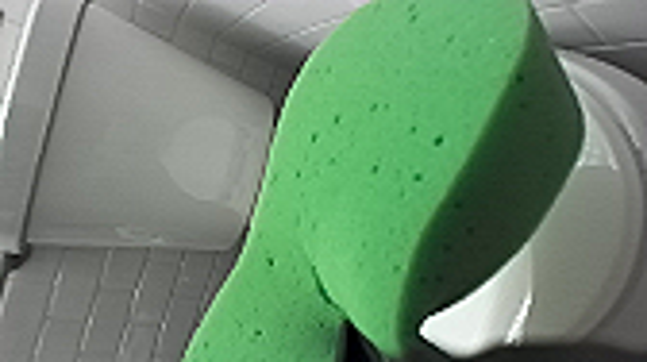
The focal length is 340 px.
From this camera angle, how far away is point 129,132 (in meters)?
0.54

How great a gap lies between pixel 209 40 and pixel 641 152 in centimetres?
72.4

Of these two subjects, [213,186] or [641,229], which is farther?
[213,186]

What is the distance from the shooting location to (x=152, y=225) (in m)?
0.61

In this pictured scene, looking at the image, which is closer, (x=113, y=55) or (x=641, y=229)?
(x=641, y=229)

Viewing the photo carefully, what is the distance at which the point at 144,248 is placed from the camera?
76.7 centimetres

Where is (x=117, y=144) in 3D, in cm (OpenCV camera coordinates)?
(-31.4, -6.3, 53.4)

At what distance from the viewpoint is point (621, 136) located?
0.661 feet

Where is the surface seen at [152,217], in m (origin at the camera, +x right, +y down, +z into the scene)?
(-0.289, 0.060, 0.599)

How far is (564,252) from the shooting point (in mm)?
198

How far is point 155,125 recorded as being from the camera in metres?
0.56

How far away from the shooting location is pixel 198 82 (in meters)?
0.60

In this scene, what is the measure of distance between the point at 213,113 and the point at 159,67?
11.4 centimetres

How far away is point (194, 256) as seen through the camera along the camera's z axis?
2.704 feet

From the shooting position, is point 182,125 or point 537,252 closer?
point 537,252

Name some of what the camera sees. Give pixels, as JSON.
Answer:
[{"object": "sponge", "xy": [406, 194]}]

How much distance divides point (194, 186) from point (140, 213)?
0.332ft

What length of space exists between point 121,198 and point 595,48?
655 mm
